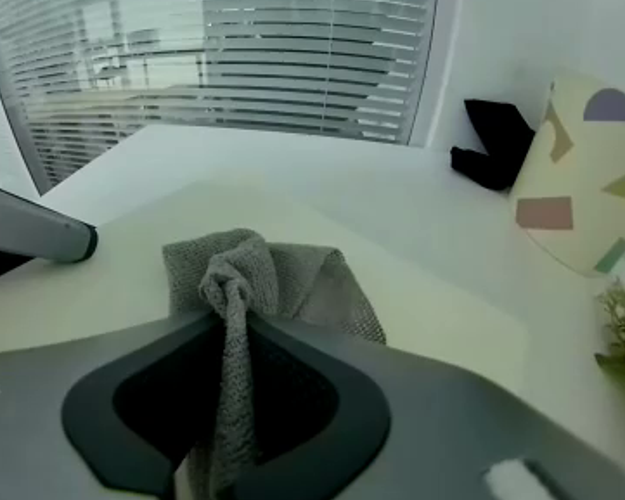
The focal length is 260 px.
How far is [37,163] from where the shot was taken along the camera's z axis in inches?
20.59

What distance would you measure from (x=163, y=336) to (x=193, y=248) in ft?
0.18

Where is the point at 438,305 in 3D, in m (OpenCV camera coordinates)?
(0.067, 0.030, 0.143)

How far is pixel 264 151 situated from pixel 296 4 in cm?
24.8

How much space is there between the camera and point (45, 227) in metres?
0.09

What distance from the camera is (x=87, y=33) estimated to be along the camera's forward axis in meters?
0.28

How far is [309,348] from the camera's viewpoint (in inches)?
3.28

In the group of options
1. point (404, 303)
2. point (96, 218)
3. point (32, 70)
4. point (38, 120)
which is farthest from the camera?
point (38, 120)

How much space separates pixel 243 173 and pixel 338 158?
0.476 feet

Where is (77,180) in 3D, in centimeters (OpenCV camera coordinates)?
(-31.1, -8.0, 24.9)

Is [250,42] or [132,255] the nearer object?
[132,255]

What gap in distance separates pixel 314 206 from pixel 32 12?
30.45 inches

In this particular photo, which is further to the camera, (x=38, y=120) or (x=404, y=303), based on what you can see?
(x=38, y=120)

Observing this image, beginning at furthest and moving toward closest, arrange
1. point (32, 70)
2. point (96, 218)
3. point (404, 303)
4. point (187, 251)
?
point (32, 70) > point (96, 218) > point (404, 303) > point (187, 251)

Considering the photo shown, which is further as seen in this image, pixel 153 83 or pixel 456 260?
pixel 153 83

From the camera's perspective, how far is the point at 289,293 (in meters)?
0.13

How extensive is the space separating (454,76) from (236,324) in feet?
1.48

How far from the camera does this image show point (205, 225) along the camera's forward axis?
15.2 cm

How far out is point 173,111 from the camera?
0.43 metres

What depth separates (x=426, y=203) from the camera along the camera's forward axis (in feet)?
1.04

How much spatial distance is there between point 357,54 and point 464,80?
0.575ft

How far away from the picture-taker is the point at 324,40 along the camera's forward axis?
0.34m

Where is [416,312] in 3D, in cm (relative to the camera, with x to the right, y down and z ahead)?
(5.3, 3.2, 13.8)
